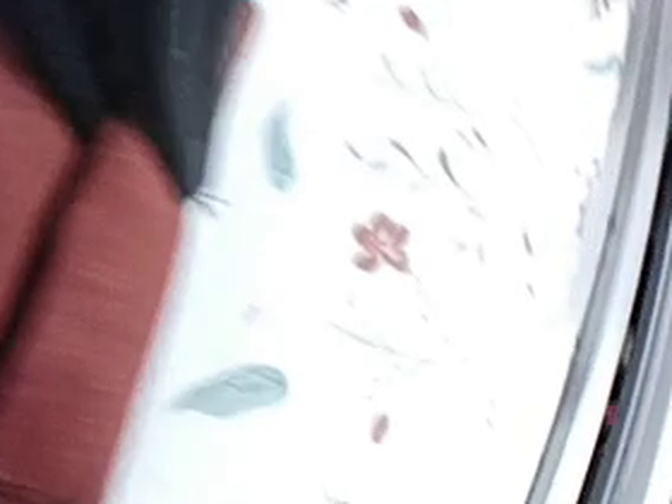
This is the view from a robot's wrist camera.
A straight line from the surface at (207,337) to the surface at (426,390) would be 0.058 m long.
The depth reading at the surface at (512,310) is 0.228 m.
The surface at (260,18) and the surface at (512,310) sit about 0.111 m from each other.
